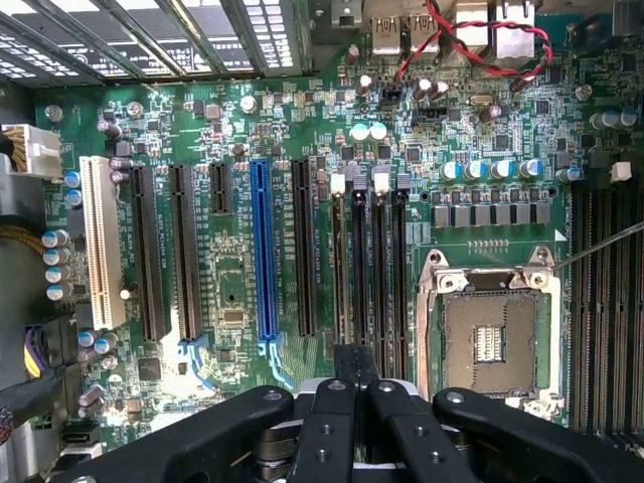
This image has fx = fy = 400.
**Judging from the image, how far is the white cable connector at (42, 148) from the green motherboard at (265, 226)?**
0.113 metres

